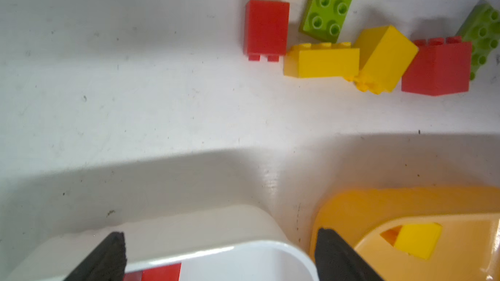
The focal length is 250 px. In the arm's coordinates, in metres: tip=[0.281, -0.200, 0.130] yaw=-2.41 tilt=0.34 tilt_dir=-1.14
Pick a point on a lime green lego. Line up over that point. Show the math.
Lime green lego: pixel (483, 28)
Spot straight below the gripper: (205, 147)
Offset right in the image ≈ 0.244 m
Offset up in the image ≈ 0.095 m
Image right, in the arm's axes = (cos(yaw), sin(yaw)) = (cos(-2.41), sin(-2.41)) = (-0.744, -0.668)
Image up, in the arm's axes = (-sin(yaw), cos(yaw)) = (0.668, -0.744)
Move = offset right * image right + offset up * image up = 0.244 * (-0.744, -0.668) + 0.095 * (0.668, -0.744) = (-0.118, -0.234) m
Target = tip + move = (0.281, -0.200) + (-0.118, -0.234) = (0.163, -0.434) m
Length of the move = sqrt((-0.118)^2 + (-0.234)^2) = 0.262 m
Lined up already (within 0.02 m)? 0.262 >= 0.02, so no
